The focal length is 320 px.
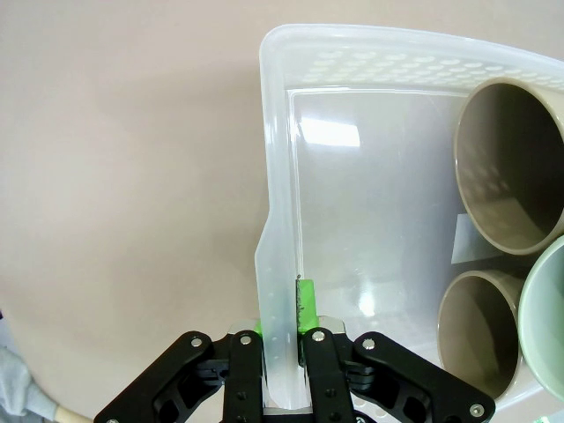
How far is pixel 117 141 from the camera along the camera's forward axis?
0.219 m

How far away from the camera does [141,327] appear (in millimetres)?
268

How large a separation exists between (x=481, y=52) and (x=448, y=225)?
11.8cm

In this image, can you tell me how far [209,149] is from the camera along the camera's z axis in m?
0.214

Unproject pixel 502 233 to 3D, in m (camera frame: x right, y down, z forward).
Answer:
(0.119, 0.009, 0.143)

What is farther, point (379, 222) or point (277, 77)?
point (379, 222)

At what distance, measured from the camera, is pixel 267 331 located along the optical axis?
0.113 m

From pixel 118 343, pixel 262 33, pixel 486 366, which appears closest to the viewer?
pixel 486 366

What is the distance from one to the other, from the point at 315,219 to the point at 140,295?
173 mm

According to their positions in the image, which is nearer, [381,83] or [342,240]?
[381,83]

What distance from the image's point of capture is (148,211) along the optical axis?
0.762 ft

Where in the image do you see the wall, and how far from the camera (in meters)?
(280, 292), 0.116 meters

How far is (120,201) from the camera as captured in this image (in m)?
0.233

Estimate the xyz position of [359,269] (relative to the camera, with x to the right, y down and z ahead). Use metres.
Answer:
(0.049, 0.034, 0.198)

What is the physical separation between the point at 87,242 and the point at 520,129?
0.333m

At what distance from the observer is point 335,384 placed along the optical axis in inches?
3.31

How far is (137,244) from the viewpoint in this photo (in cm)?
24.2

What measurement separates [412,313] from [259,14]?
0.764ft
